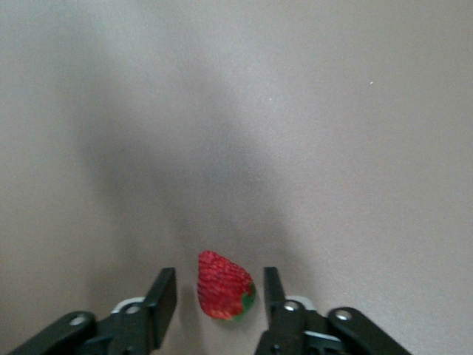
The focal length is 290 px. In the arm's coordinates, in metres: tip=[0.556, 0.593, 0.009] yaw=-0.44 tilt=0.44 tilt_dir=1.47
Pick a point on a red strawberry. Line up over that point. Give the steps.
Red strawberry: pixel (225, 286)
Going straight down, the gripper lands at: (219, 282)
Offset right in the picture ~ 0.004 m
Offset up in the picture ~ -0.002 m
Picture right, in the arm's axes = (cos(yaw), sin(yaw)) = (cos(-0.44), sin(-0.44)) = (0.905, -0.426)
Picture up, in the arm's axes = (-sin(yaw), cos(yaw)) = (0.426, 0.905)
Move = offset right * picture right + offset up * picture up = 0.004 * (0.905, -0.426) + (-0.002) * (0.426, 0.905) = (0.003, -0.004) m
New position = tip + move = (0.556, 0.593) + (0.003, -0.004) = (0.559, 0.589) m
Length of the move = sqrt(0.003**2 + (-0.004)**2) = 0.005 m
Lined up before moving (within 0.02 m)? 0.005 < 0.02, so yes
